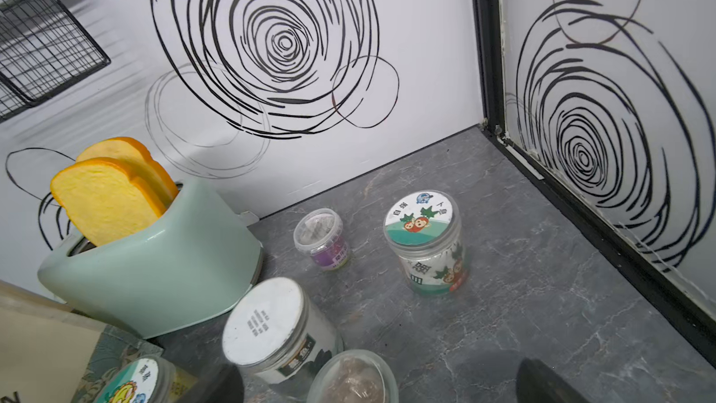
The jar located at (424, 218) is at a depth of 0.315 m.
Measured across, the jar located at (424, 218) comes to 0.071 m.
